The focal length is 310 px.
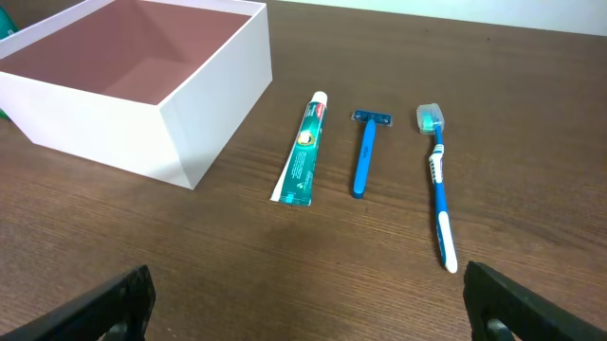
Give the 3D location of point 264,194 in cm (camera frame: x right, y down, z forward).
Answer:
(-3.3, 2.3, 27.5)

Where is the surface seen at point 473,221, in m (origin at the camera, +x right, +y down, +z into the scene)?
(0.145, 0.044, 0.256)

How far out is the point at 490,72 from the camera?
41.1 cm

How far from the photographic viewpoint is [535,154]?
0.308 metres

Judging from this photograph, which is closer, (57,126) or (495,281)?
(495,281)

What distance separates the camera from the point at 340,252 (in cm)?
23.8

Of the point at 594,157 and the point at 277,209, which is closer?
the point at 277,209

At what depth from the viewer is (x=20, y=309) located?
0.691 feet

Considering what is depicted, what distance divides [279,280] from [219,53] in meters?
0.192

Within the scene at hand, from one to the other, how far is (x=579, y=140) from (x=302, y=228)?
312 mm

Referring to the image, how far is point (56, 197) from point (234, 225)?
6.61 inches

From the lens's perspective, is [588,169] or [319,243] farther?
[588,169]

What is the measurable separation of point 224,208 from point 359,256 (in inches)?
4.72

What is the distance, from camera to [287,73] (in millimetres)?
409

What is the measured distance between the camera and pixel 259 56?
33.9 cm

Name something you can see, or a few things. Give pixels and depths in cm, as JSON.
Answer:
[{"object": "square white cardboard container", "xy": [229, 95], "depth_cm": 29.5}]

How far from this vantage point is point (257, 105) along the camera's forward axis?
1.186 ft

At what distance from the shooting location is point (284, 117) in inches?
13.65
